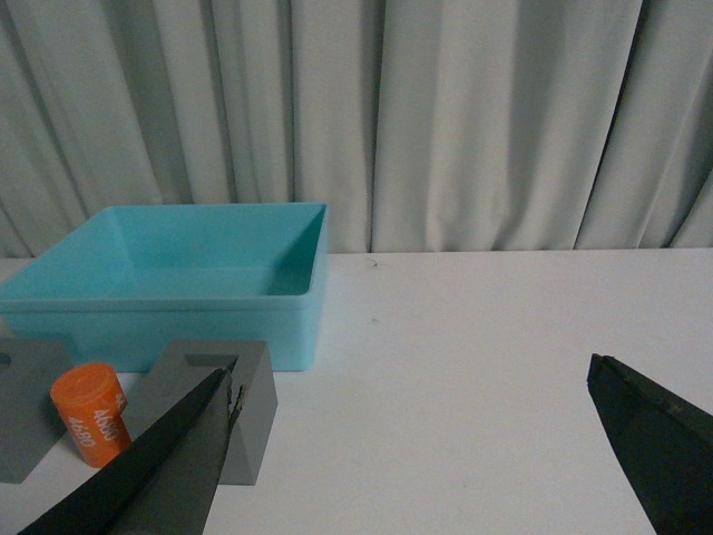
(1) Should the hand be moved left or right to match up with the rectangular-recess cube?
Solution: left
(2) From the jaws, how far left or right is the orange cylinder (centimeters)?
Solution: left 21.6
(3) If I'm looking through this camera, how far away is the rectangular-recess cube (centimeters)? Leave out the unit.
Solution: 35.2
